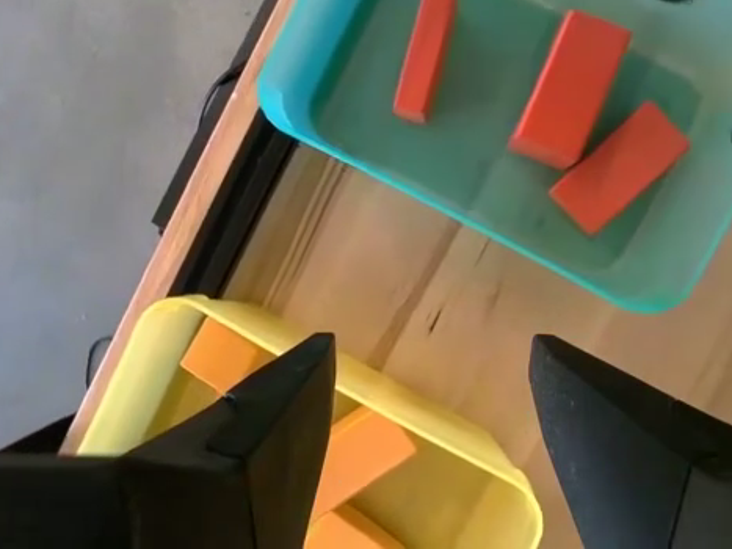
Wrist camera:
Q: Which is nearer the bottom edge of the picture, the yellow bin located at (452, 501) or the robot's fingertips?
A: the yellow bin located at (452, 501)
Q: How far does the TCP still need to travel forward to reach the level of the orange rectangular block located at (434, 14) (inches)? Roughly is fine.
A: 6 in
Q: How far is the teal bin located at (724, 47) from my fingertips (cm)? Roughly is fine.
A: 22 cm
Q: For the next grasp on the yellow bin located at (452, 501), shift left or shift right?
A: right
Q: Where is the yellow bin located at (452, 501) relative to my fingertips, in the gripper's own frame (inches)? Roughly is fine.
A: right: 1 in, down: 6 in and forward: 4 in
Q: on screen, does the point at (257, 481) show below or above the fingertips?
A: below
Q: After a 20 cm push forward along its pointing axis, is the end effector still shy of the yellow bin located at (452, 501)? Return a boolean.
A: false
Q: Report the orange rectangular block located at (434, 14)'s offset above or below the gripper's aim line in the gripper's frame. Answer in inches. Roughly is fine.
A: up: 3 in
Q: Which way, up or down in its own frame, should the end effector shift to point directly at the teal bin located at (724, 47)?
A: up
